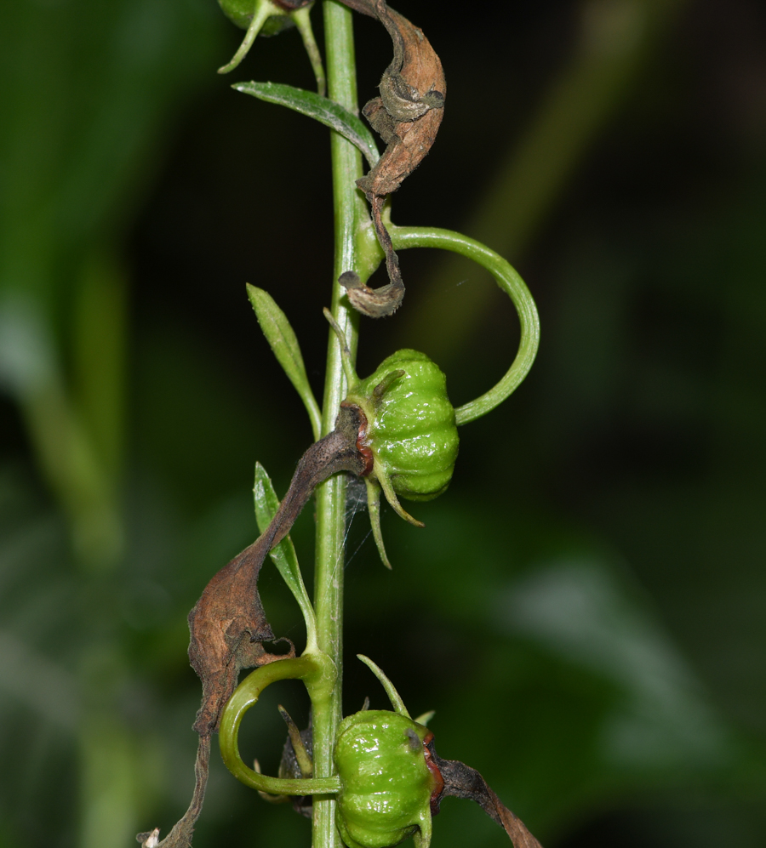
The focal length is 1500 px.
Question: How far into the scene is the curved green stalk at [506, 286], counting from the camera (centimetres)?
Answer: 9.9 cm.

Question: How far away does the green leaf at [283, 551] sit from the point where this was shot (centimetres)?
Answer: 9.9 cm.

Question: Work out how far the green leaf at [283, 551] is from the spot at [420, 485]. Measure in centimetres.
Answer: 1.0 cm.

